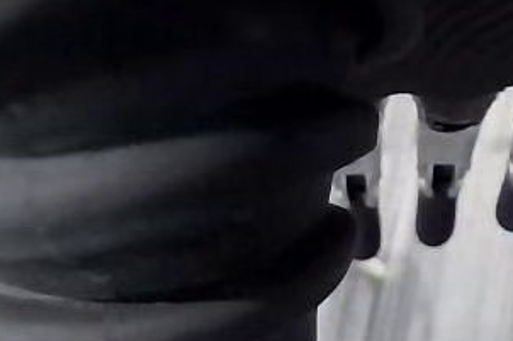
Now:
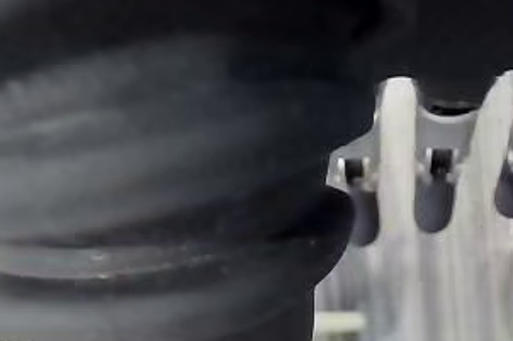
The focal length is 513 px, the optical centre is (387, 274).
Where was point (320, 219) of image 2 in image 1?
on the gripper
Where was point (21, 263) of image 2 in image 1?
on the gripper
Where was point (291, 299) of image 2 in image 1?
on the gripper
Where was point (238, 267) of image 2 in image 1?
on the gripper
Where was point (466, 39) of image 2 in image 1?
on the gripper
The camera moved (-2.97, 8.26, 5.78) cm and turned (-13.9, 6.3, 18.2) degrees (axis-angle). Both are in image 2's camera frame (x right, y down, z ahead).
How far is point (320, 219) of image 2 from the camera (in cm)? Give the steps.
Match in image 1: it moves with the camera, so can't triangulate
Depth by eye ~ 6.4 cm
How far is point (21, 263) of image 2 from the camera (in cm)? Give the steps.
Match in image 1: it moves with the camera, so can't triangulate
Depth by eye ~ 5.4 cm
